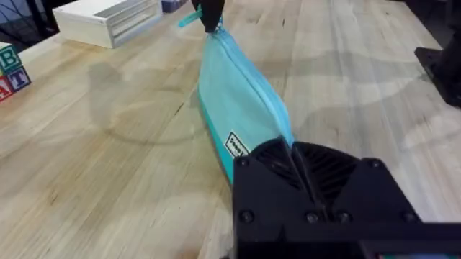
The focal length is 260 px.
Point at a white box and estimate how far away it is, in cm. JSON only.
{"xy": [99, 22], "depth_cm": 47.6}
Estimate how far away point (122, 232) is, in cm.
22.5
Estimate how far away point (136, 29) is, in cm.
57.1
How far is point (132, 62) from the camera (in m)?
0.487
